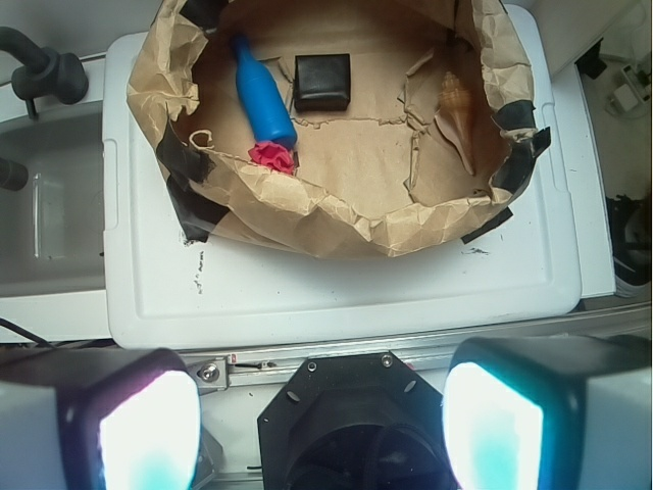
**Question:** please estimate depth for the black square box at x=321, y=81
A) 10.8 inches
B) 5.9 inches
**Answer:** A

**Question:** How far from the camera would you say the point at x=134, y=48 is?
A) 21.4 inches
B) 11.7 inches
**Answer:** B

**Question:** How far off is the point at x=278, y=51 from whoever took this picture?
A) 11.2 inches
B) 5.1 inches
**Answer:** A

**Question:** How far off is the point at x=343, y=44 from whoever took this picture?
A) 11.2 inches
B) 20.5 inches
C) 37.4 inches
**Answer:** A

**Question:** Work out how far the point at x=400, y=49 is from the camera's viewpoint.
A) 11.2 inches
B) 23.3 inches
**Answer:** A

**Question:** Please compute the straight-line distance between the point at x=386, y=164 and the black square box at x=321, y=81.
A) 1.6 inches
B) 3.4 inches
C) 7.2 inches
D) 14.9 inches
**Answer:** B

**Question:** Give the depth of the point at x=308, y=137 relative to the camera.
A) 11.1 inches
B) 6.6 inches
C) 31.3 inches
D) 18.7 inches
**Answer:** A

